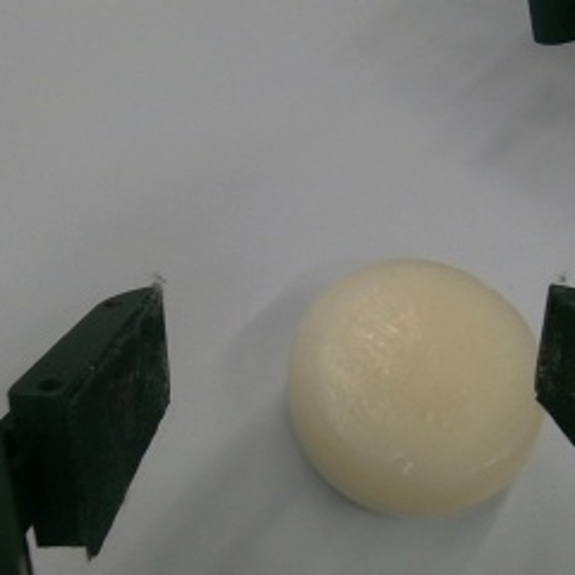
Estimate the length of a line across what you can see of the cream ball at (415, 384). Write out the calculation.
Real size ≈ 6.5 cm
Endpoints: (415, 259), (415, 513)
Size in the image = 513 − 259 = 254 px
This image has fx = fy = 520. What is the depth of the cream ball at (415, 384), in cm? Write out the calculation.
Distance from the camera = focal length × real size ÷ size in the image = 520 × 6.5 ÷ 254 = 13.3 cm
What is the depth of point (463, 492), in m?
0.12
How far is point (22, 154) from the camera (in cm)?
20.6
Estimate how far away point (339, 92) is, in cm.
23.8
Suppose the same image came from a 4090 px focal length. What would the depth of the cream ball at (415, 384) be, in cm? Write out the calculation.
Distance from the camera = focal length × real size ÷ size in the image = 4090 × 6.5 ÷ 254 = 104.7 cm
